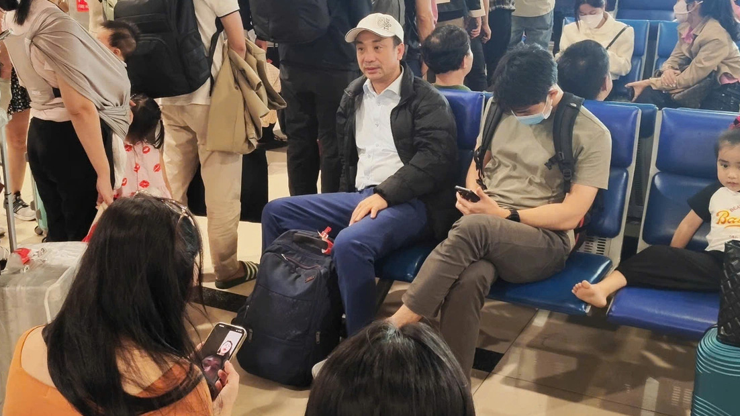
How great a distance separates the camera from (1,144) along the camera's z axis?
2775 millimetres

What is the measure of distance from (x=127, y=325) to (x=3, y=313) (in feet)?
3.96

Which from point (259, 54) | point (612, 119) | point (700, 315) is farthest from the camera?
point (259, 54)

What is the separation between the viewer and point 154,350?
1.49 meters

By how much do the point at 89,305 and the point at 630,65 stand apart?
419cm

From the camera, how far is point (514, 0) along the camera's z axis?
581 centimetres

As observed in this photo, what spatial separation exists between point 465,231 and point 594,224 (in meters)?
0.62

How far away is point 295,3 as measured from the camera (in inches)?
143

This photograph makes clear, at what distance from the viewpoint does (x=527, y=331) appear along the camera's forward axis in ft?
11.5

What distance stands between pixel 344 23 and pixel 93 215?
1437mm

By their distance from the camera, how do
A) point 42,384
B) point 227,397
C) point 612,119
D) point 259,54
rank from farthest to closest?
point 259,54, point 612,119, point 227,397, point 42,384

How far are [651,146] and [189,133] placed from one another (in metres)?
1.99

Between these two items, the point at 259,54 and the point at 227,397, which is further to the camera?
the point at 259,54

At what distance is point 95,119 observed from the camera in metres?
2.88

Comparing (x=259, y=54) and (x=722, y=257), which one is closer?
(x=722, y=257)

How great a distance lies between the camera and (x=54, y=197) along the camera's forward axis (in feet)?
10.6

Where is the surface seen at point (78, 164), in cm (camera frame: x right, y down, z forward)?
(-111, -17, 312)

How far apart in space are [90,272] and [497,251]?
1.65 m

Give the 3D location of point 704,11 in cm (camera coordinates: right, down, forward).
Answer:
(177, -104, 437)

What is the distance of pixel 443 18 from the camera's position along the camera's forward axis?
16.4ft

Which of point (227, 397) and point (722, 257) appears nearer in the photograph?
point (227, 397)

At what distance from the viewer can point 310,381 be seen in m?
3.09

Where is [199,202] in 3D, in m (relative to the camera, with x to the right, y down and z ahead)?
(-0.85, -0.03, 4.12)
